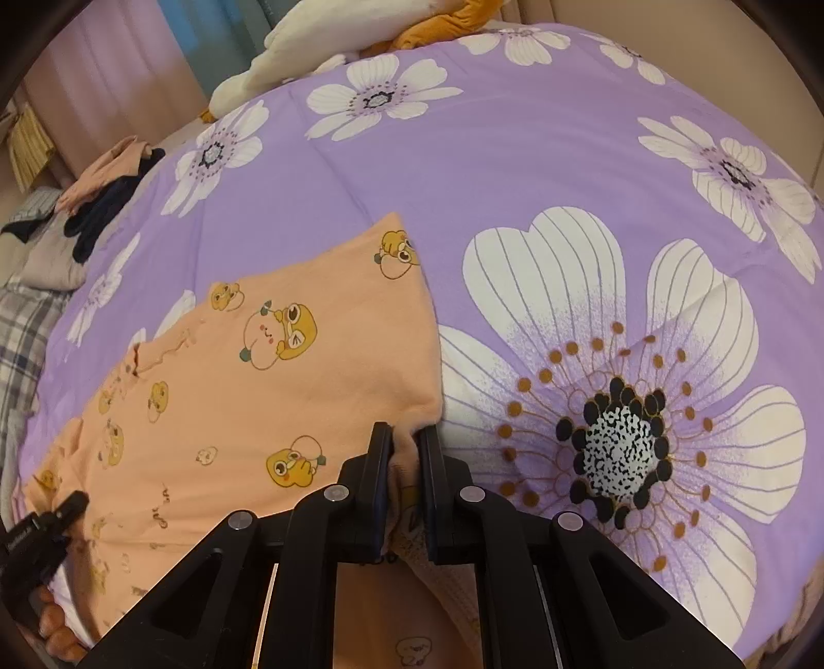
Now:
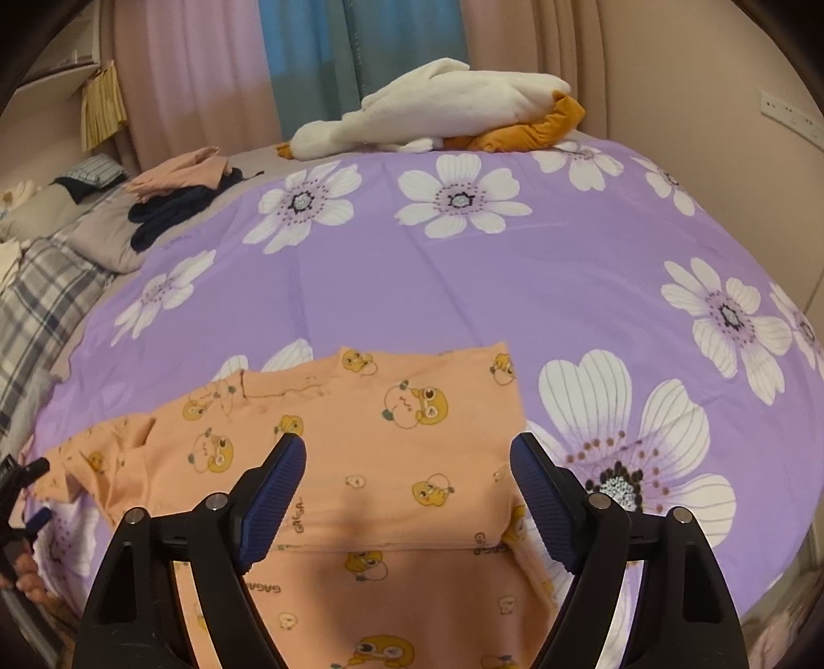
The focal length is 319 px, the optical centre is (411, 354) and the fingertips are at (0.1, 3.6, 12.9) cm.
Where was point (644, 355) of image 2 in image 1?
[632, 211]
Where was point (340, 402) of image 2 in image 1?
[202, 351]
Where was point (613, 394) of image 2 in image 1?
[592, 266]
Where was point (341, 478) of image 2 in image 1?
[193, 454]
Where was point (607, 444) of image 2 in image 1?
[593, 349]
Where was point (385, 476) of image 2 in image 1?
[241, 443]
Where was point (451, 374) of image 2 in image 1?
[321, 277]
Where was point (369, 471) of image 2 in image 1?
[222, 439]
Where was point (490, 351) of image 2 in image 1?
[375, 232]
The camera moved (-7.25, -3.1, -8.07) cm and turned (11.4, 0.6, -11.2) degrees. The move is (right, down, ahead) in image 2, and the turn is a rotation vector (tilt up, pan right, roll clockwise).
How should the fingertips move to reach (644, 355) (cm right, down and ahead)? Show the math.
Same point in image 1: (632, 211)
Lens distortion: too large to triangulate
Depth ≈ 23.8 cm
Right of the camera ≈ 21.6 cm
Down from the camera ≈ 0.1 cm
From the fingertips = (right, down, depth) − fingertips = (21.6, 0.1, 23.8) − (0.1, 3.6, 12.9) = (21.5, -3.5, 10.9) cm
Between the fingers? no
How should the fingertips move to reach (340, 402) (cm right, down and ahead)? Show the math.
Same point in image 1: (202, 351)
Lens distortion: too large to triangulate
Depth ≈ 24.3 cm
Right of the camera = (x − centre x) × depth ÷ focal length = (340 − 411) × 24.3 ÷ 319 = -5.4 cm
Down from the camera = (y − centre y) × depth ÷ focal length = (402 − 354) × 24.3 ÷ 319 = 3.7 cm
From the fingertips = (right, down, depth) − fingertips = (-5.4, 3.7, 24.3) − (0.1, 3.6, 12.9) = (-5.5, 0.1, 11.4) cm
Between the fingers? no
